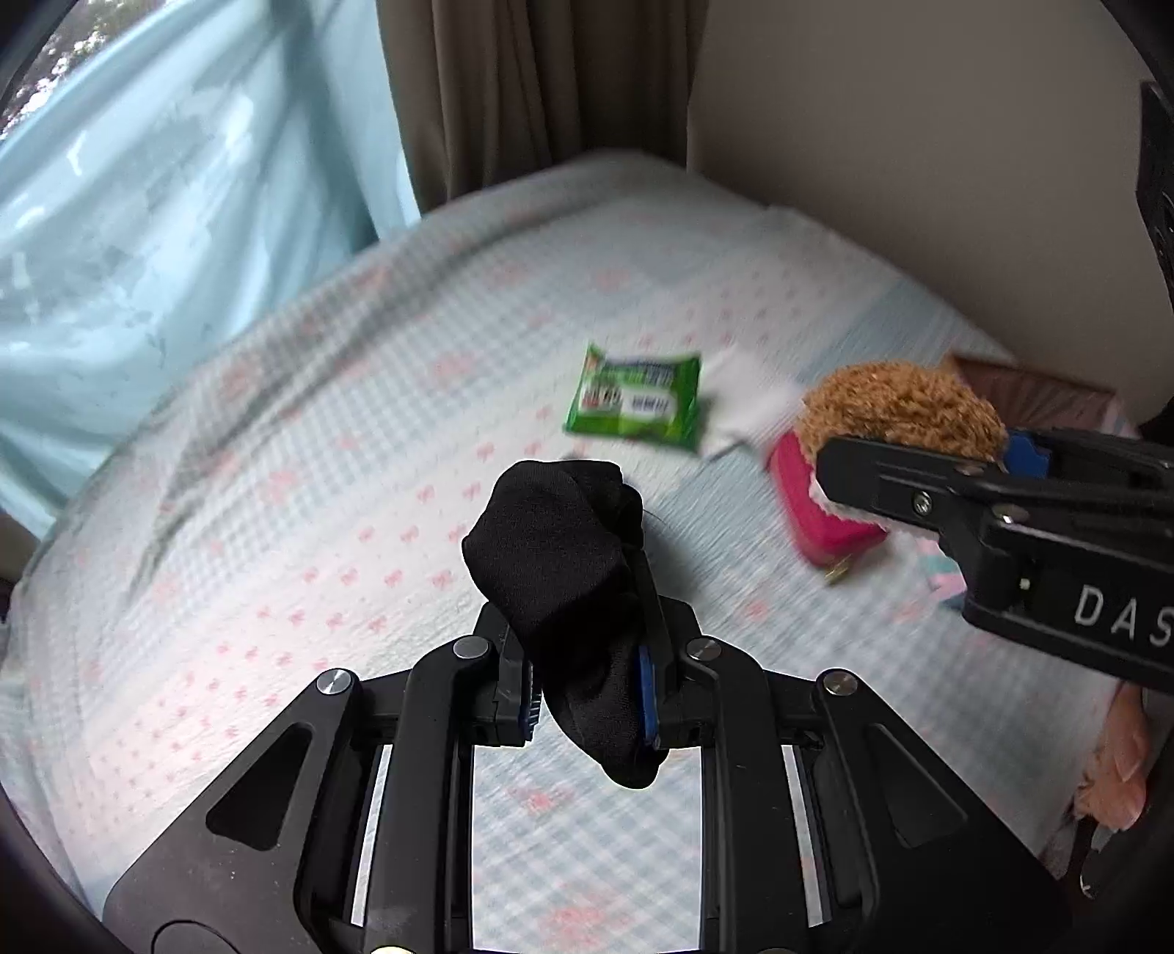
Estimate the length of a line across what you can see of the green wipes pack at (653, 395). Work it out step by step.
Actual span: about 10.2 cm
Opposite edges: (579, 385), (697, 402)
Span in pixels = sqrt((697 - 579)^2 + (402 - 385)^2) = 119 px
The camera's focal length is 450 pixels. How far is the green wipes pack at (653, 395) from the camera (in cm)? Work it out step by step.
Distance from the camera = focal length * actual span / span in pixels = 450 * 10.2 / 119 = 38.6 cm
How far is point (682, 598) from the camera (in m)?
0.315
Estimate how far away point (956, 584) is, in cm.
29.2
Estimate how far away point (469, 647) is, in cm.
8.0
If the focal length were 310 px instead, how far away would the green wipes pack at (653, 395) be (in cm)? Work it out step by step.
Distance from the camera = focal length * actual span / span in pixels = 310 * 10.2 / 119 = 26.6 cm
